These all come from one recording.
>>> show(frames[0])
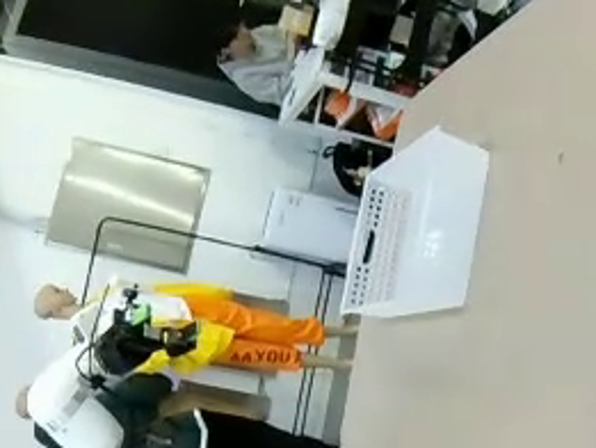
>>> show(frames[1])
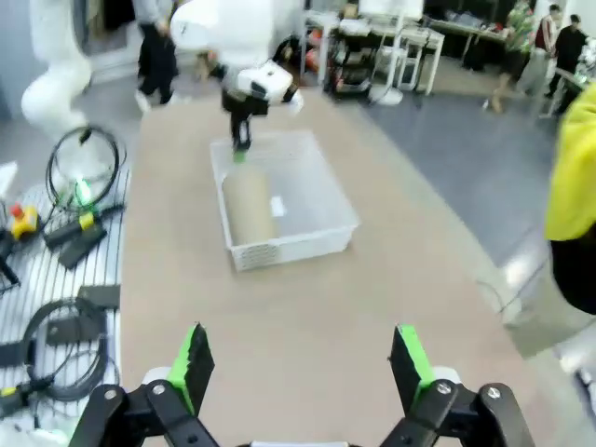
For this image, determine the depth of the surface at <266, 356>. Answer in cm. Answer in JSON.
{"answer_cm": 45}

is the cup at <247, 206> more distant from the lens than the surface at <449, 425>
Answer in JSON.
{"answer": true}

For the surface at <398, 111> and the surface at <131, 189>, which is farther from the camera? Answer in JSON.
{"answer": "surface at <398, 111>"}

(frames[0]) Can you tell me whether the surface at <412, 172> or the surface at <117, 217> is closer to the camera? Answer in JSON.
{"answer": "surface at <412, 172>"}

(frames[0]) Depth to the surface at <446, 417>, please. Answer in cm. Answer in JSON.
{"answer_cm": 90}

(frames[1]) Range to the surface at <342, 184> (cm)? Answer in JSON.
{"answer_cm": 72}

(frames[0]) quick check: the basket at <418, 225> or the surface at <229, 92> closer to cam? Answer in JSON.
{"answer": "basket at <418, 225>"}

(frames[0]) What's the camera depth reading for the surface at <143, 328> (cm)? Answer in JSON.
{"answer_cm": 127}

